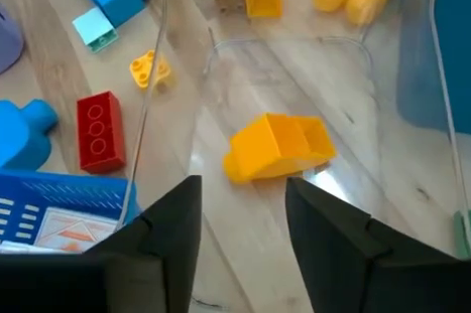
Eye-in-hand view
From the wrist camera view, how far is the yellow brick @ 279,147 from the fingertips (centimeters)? 10.2
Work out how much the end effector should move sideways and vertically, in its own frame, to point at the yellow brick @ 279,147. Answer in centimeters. 3.0 right and 2.4 down
